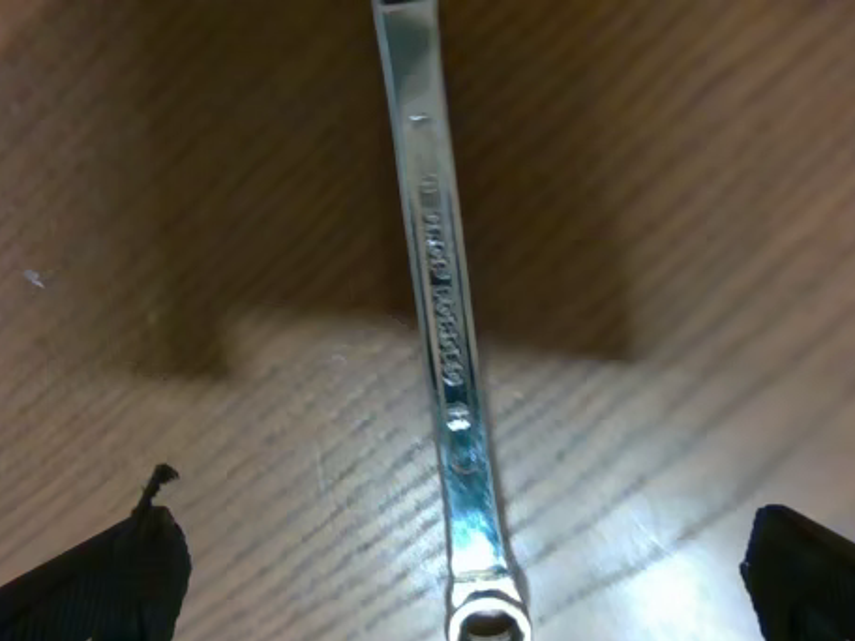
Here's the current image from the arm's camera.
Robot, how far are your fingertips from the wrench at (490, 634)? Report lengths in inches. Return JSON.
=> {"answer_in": 2}
